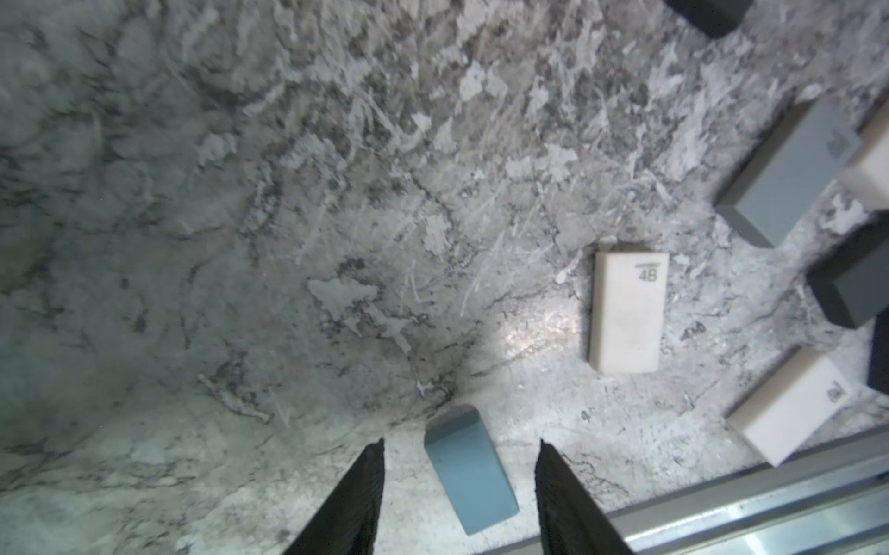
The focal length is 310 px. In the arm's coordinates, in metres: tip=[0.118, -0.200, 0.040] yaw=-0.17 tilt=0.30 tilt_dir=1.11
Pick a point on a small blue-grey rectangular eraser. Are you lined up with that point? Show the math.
Small blue-grey rectangular eraser: at (470, 473)
Spot straight below the gripper: (447, 398)
Offset right in the image ≈ 0.009 m
Offset up in the image ≈ -0.026 m
Image right, in the arm's axes = (cos(yaw), sin(yaw)) = (cos(-0.17), sin(-0.17)) = (0.986, -0.169)
Image up, in the arm's axes = (-sin(yaw), cos(yaw)) = (0.169, 0.986)
Move = offset right * image right + offset up * image up = 0.009 * (0.986, -0.169) + (-0.026) * (0.169, 0.986) = (0.004, -0.027) m
Target = tip + move = (0.118, -0.200) + (0.004, -0.027) = (0.122, -0.227) m
Length of the move = sqrt(0.004^2 + (-0.027)^2) = 0.027 m
Lined up (within 0.02 m)? 0.027 >= 0.02, so no
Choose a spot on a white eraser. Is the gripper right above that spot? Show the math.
White eraser: at (627, 311)
Spot straight below the gripper: (447, 398)
Offset right in the image ≈ 0.067 m
Offset up in the image ≈ 0.036 m
Image right, in the arm's axes = (cos(yaw), sin(yaw)) = (cos(-0.17), sin(-0.17)) = (0.986, -0.169)
Image up, in the arm's axes = (-sin(yaw), cos(yaw)) = (0.169, 0.986)
Move = offset right * image right + offset up * image up = 0.067 * (0.986, -0.169) + 0.036 * (0.169, 0.986) = (0.072, 0.024) m
Target = tip + move = (0.118, -0.200) + (0.072, 0.024) = (0.190, -0.176) m
Length of the move = sqrt(0.072^2 + 0.024^2) = 0.076 m
Lined up (within 0.02 m)? 0.076 >= 0.02, so no
